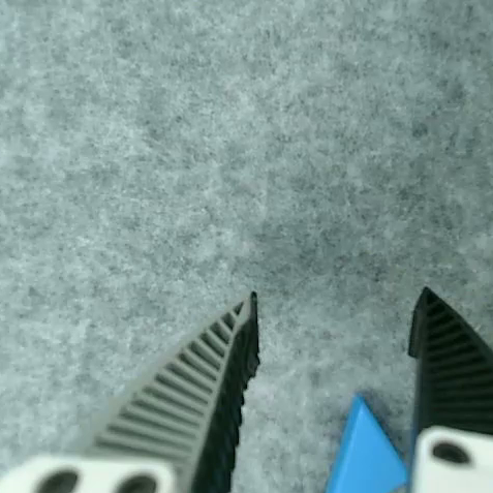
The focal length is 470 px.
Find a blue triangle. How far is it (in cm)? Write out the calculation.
Location: (370, 469)
Endpoints: (341, 445), (402, 463)
Size in pixels = sqrt((402 - 341)**2 + (463 - 445)**2) = 64 px
True size ~ 1.9 cm
Distance from the camera = focal length * true size / size in pixels = 470 * 1.9 / 64 = 14.0 cm
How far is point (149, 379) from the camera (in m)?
0.090
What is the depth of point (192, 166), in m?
0.132
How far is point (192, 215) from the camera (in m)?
0.134
